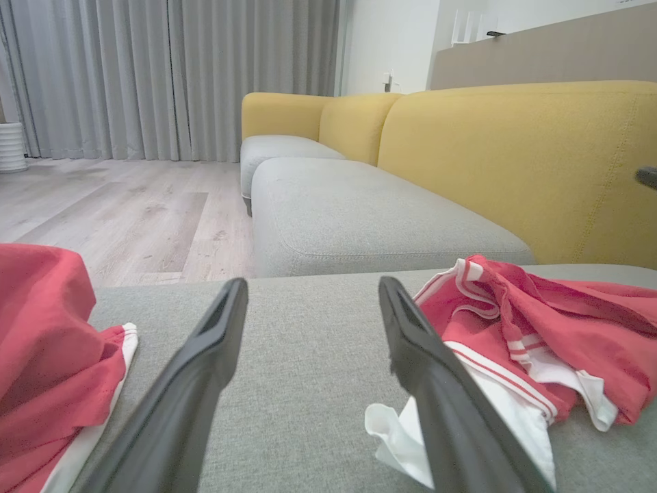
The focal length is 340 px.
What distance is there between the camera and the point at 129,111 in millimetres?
3021

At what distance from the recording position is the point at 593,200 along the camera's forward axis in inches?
26.24

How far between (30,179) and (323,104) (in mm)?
2183

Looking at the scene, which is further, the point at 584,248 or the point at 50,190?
the point at 50,190

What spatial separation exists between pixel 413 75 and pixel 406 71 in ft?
0.323

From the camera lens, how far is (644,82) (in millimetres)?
655

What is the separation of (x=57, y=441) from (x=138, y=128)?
11.779 ft

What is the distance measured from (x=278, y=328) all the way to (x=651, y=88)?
0.817m

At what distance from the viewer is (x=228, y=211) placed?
6.103ft

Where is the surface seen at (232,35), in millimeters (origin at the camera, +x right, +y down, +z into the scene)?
(-876, -1926, 3040)

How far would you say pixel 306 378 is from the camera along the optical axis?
240 millimetres

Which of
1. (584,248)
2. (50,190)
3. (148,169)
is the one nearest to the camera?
(584,248)

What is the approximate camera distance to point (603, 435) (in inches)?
8.50

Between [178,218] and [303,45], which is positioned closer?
[178,218]

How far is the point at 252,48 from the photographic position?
312.1 cm

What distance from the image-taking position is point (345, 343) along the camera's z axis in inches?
11.10

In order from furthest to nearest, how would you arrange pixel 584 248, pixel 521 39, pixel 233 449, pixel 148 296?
pixel 521 39
pixel 584 248
pixel 148 296
pixel 233 449

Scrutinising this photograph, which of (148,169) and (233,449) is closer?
(233,449)

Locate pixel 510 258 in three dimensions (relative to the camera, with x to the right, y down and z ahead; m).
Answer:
(0.364, 0.024, 0.683)

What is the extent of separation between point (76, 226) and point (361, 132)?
4.824 feet

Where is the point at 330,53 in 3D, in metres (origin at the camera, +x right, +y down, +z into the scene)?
(0.021, -1.882, 3.308)

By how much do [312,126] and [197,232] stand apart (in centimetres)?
151.6

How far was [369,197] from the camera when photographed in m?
0.839
